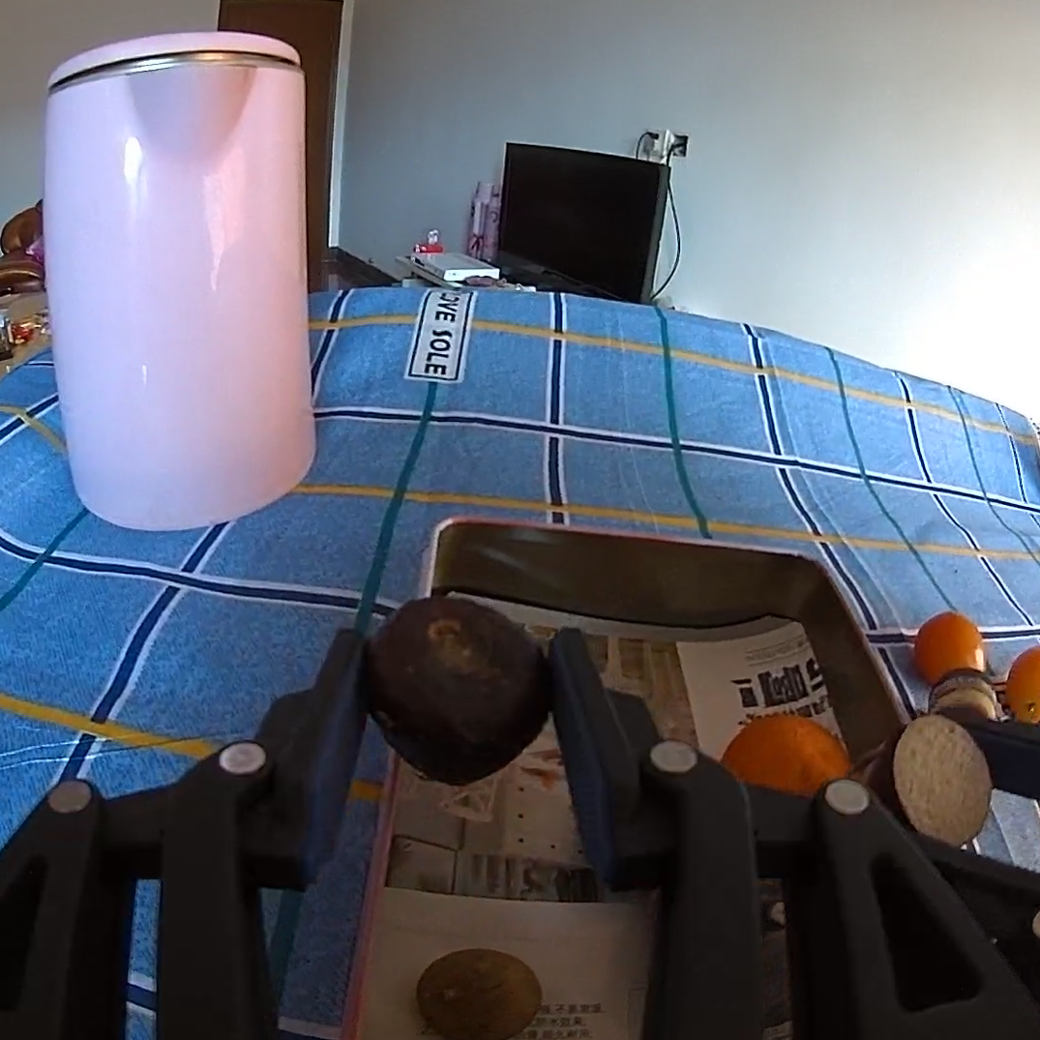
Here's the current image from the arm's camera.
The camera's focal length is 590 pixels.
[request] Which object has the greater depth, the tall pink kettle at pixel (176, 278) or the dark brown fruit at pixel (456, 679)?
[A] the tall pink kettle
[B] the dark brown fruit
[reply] A
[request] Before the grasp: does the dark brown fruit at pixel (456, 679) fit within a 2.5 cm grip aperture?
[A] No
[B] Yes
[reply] A
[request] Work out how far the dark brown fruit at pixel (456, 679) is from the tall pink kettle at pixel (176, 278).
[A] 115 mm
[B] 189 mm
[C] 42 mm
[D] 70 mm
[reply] B
